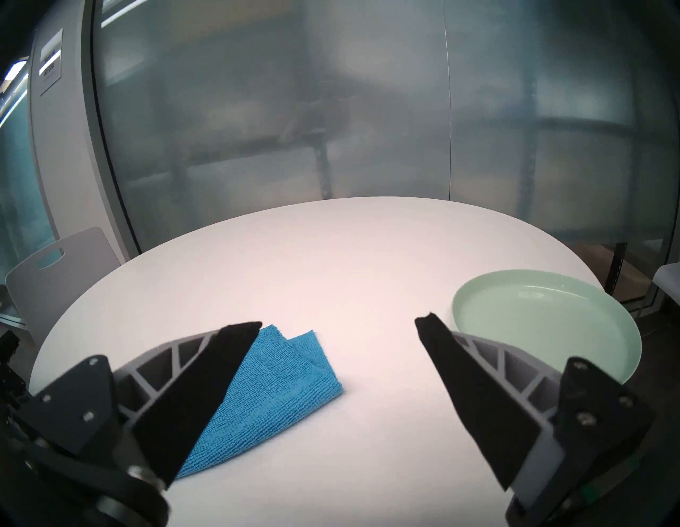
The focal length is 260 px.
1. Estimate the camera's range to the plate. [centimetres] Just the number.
23.8
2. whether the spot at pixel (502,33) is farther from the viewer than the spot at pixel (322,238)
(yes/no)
yes
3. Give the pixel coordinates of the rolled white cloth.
not in the image
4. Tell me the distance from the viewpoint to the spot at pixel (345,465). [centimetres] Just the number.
15.2
